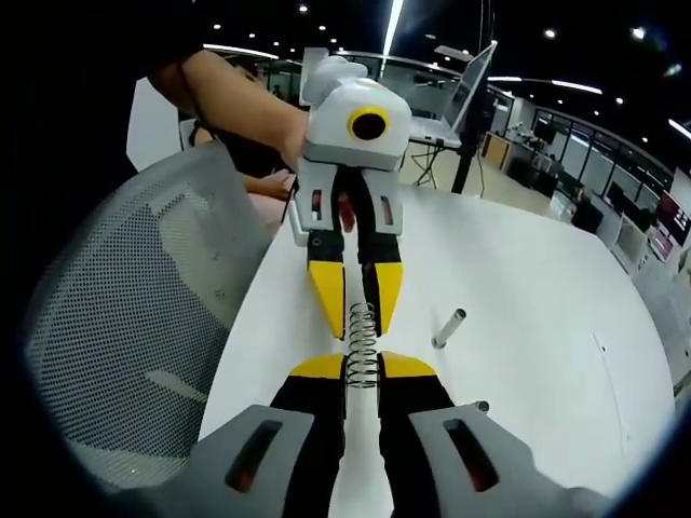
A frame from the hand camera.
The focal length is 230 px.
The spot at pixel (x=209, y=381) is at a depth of 18.0cm.
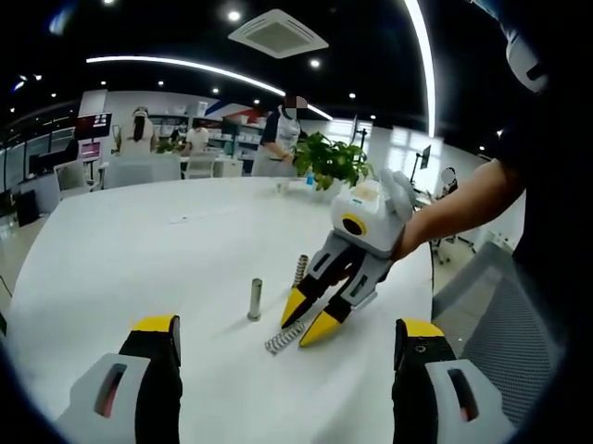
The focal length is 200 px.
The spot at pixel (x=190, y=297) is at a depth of 22.9cm.
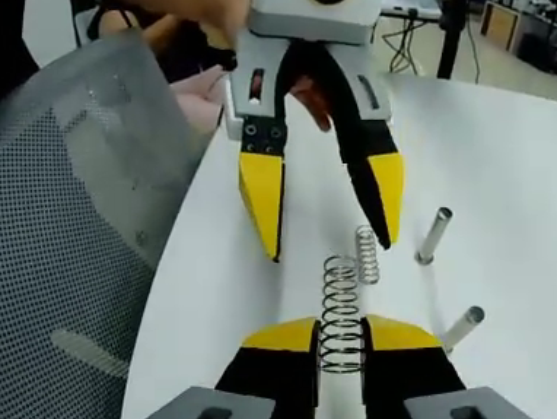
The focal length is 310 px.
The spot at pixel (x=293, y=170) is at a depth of 33.0cm.
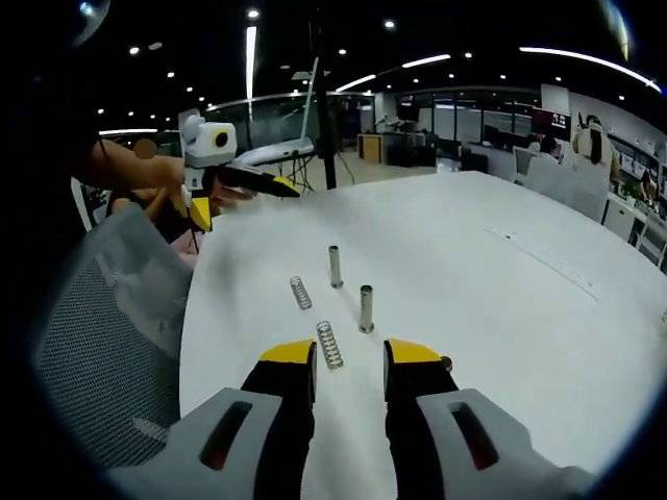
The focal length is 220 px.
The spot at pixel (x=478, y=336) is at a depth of 19.3cm.
